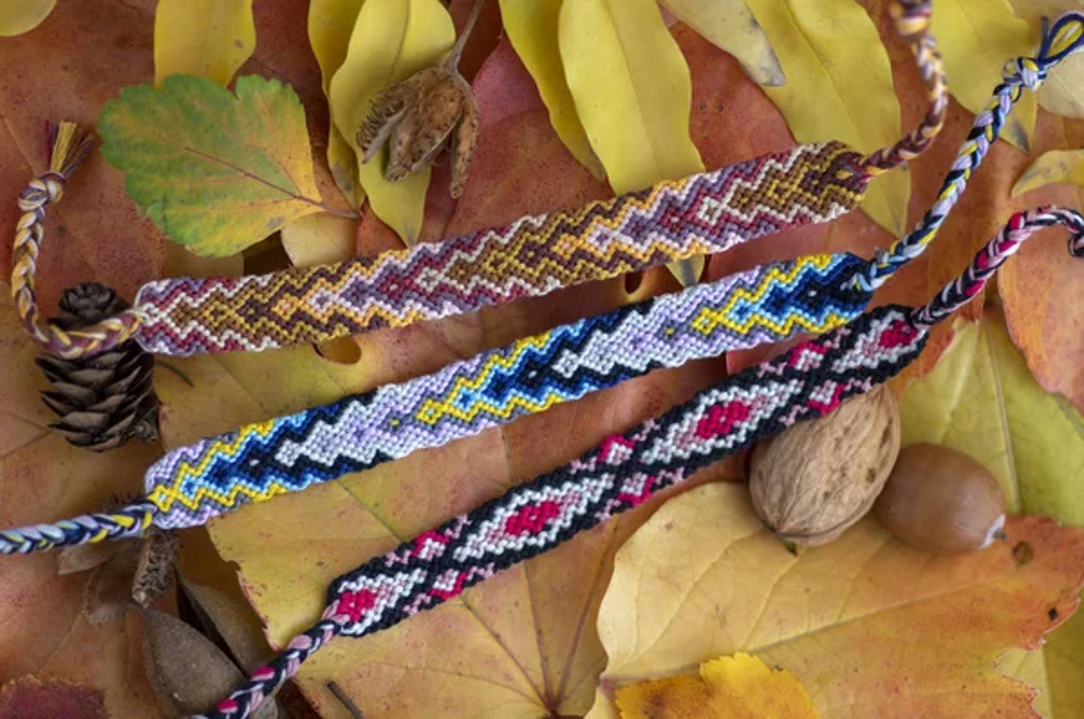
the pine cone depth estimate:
33.9 cm
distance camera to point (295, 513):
35.1 cm
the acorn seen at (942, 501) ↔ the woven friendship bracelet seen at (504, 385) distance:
10.2 cm
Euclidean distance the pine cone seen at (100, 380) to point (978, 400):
20.2 cm
